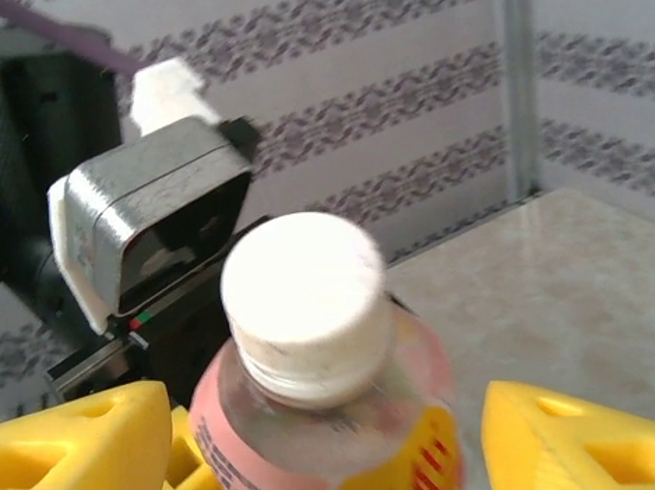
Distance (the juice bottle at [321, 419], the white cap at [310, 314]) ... 0.031 m
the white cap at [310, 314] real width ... 0.026 m
